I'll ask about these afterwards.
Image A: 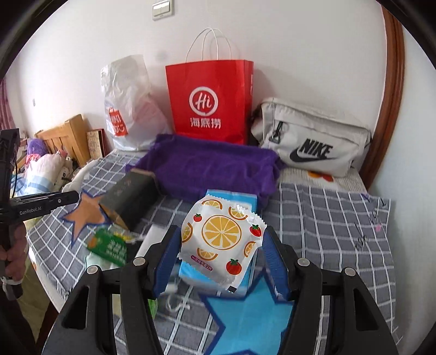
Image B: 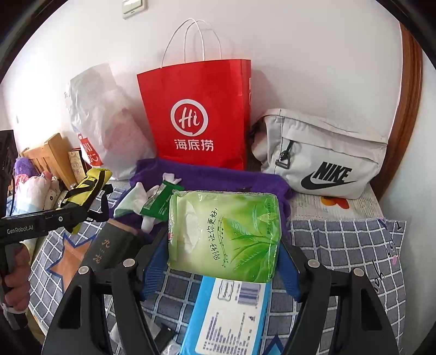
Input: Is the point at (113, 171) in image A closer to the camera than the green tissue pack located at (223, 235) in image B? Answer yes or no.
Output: No
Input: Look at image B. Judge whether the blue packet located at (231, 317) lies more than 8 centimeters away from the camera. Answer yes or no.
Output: Yes
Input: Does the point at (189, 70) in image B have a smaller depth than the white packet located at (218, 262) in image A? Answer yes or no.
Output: No
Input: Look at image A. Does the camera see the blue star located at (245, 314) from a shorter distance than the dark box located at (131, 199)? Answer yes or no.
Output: Yes
